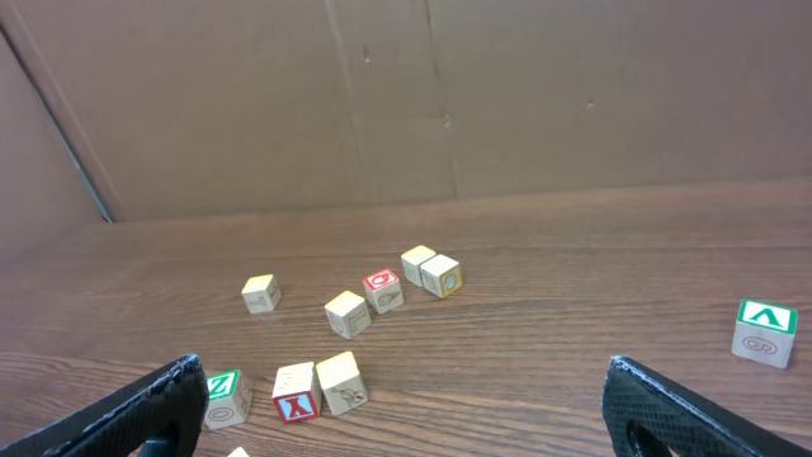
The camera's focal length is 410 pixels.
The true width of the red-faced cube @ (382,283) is 4 centimeters.
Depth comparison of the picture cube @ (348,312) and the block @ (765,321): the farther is the picture cube.
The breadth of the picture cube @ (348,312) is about 4 centimeters.
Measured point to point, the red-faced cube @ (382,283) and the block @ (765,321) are 30 centimeters apart.
